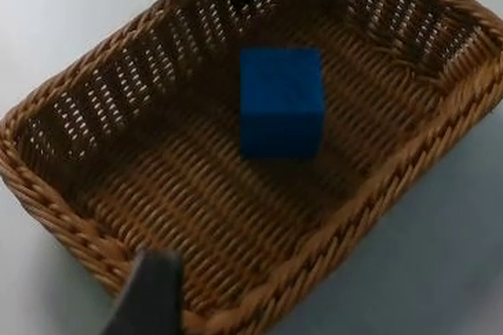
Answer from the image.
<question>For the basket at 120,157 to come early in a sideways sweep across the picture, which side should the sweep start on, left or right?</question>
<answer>left</answer>
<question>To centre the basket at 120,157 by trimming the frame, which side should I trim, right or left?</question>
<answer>right</answer>
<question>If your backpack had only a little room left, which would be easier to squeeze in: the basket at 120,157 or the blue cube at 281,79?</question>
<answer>the blue cube</answer>
